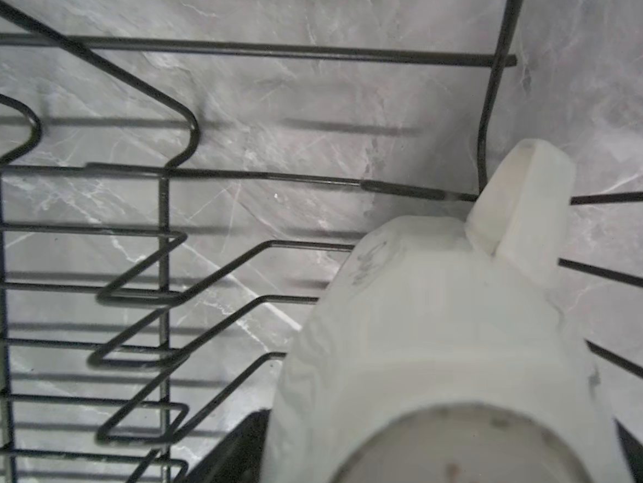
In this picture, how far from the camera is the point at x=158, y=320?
22.4 cm
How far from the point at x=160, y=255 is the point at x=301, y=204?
7.3 cm
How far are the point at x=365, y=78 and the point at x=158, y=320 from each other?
15.8 cm
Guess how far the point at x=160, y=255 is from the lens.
21.3 cm
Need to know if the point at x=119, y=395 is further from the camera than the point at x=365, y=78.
yes
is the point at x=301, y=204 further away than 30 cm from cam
no
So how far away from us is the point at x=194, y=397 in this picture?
22.5 cm
